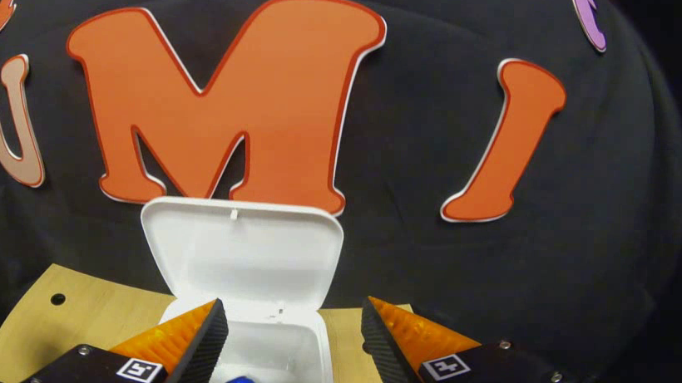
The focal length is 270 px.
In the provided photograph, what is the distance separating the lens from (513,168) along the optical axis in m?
0.340

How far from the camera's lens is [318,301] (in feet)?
0.924

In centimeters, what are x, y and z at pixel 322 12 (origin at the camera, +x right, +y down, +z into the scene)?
(-0.7, -18.4, 19.2)

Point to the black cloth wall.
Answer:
(587, 233)

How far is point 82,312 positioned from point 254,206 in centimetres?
64.1

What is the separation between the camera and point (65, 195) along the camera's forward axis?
0.266m

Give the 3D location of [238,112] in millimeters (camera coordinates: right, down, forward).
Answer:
(-99, -90, 241)

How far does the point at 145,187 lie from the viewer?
0.911 ft

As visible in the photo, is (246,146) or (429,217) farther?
(429,217)

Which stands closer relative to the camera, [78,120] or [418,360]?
[418,360]

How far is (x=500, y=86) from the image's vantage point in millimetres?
258

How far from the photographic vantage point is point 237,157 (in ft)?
0.902

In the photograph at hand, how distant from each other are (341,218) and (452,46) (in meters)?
0.278

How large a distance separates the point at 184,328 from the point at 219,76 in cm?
23.6

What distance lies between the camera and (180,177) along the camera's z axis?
278mm

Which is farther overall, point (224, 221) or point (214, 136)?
point (214, 136)

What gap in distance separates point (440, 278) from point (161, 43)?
64.0 centimetres

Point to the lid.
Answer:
[242,254]

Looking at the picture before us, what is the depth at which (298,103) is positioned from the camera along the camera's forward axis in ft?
0.811
